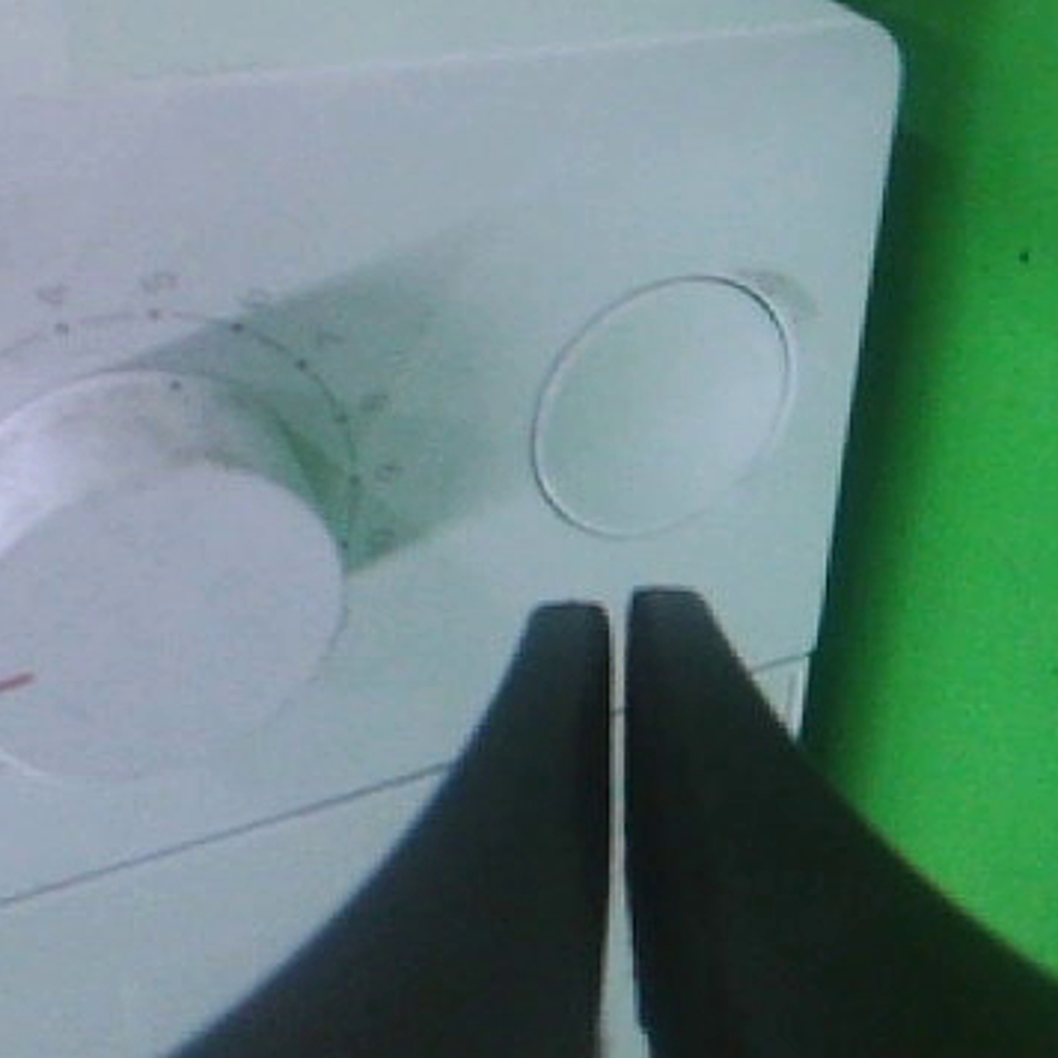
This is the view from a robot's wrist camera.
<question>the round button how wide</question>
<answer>~34 mm.</answer>
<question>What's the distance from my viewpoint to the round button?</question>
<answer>~166 mm.</answer>
